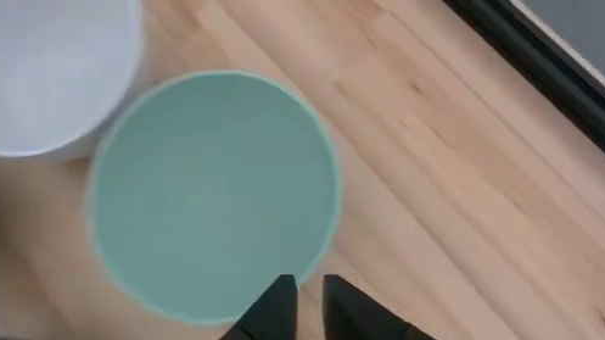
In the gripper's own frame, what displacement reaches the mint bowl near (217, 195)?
Left 2.1 in, down 0.9 in, forward 6.8 in.
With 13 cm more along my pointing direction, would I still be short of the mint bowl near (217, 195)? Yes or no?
Yes.
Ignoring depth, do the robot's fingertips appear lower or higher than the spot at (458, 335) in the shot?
Higher.
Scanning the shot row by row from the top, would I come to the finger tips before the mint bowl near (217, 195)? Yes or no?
No.
